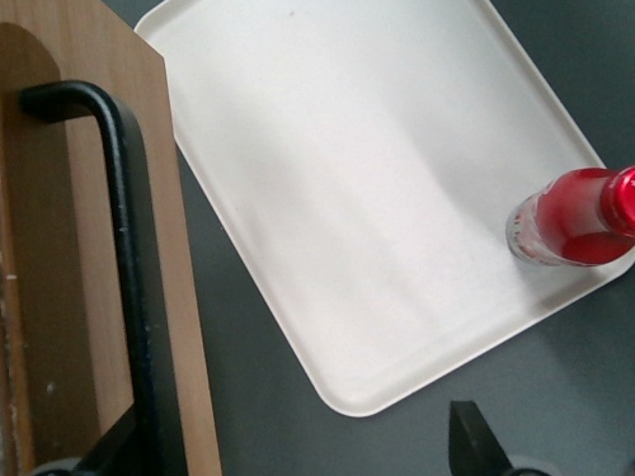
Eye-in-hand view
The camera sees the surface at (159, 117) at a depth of 8.9 inches.
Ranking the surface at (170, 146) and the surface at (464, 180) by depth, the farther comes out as the surface at (464, 180).
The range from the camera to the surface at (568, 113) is 14.2 inches.
